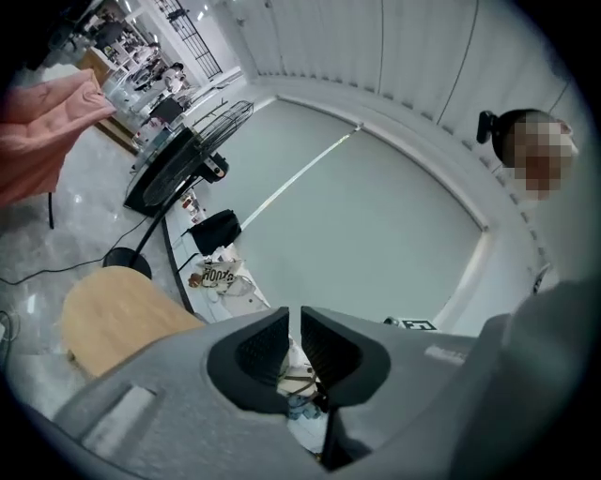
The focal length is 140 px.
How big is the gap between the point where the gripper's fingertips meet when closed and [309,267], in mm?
1059

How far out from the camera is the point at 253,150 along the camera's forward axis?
1690mm

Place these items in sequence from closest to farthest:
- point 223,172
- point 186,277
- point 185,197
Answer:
point 223,172 < point 186,277 < point 185,197

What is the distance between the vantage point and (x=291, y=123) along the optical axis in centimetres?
170.4

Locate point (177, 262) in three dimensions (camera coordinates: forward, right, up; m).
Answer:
(1.173, -1.243, -0.251)

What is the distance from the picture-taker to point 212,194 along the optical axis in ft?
5.344

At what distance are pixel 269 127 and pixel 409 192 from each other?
2.029 m

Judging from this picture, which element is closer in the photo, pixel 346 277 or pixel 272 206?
pixel 346 277

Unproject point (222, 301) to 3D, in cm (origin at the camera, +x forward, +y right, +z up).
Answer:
(99.3, -61.3, -51.1)

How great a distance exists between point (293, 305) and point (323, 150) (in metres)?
1.615

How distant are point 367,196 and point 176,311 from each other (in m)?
1.610

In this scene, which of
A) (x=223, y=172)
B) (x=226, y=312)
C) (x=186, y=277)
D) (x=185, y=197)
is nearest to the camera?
(x=223, y=172)

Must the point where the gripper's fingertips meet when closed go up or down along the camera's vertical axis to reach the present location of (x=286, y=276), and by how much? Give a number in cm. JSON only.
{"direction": "down", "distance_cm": 27.3}

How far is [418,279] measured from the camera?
93.0cm

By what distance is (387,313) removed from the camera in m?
0.919

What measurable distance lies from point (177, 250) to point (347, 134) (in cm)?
234.3

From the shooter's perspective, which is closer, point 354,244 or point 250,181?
point 354,244

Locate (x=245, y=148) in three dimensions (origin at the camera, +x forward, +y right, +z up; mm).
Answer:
(1733, -751, 1254)

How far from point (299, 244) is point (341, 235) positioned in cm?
36.7

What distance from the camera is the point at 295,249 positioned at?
1217 millimetres

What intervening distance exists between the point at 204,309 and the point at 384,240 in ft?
5.256

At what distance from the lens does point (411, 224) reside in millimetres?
1054

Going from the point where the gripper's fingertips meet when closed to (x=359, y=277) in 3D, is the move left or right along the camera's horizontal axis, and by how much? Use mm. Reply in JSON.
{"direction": "right", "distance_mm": 464}

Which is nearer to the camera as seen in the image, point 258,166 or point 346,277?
point 346,277

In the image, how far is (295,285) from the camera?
113.0 cm

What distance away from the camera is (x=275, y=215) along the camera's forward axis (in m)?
1.353

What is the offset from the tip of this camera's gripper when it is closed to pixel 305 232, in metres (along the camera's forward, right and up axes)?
(1.130, 0.050, 0.102)
